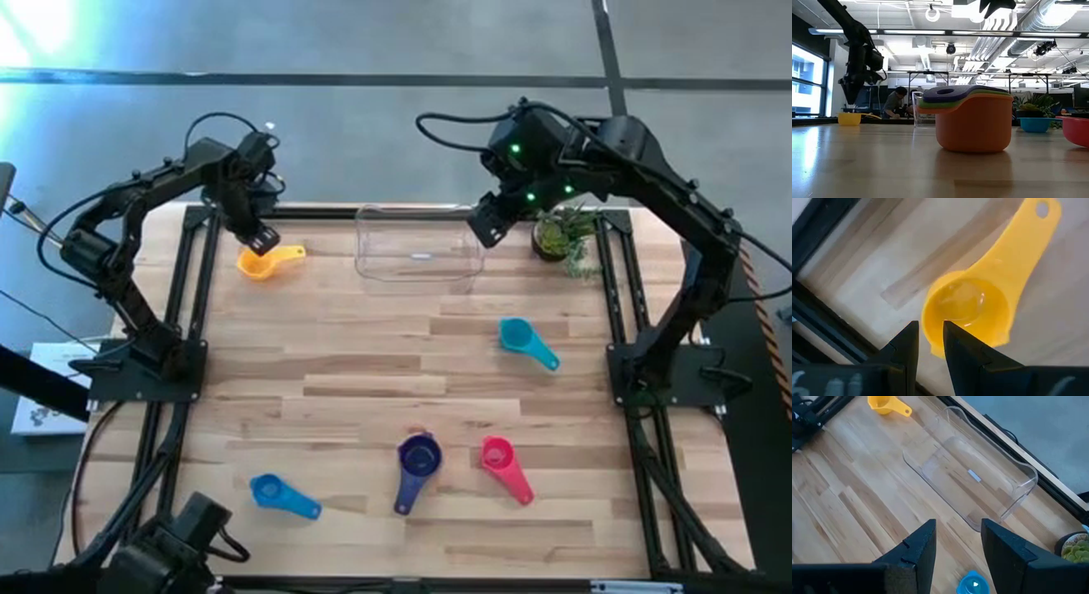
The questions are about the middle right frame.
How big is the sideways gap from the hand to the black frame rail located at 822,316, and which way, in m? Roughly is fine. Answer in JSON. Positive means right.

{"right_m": -0.10}

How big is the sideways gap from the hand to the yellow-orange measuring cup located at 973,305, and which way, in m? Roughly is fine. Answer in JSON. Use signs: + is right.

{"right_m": 0.04}

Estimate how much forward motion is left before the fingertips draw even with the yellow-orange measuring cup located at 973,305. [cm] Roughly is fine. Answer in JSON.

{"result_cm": 6}

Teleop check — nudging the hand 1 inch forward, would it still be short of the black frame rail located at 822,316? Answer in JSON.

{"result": true}

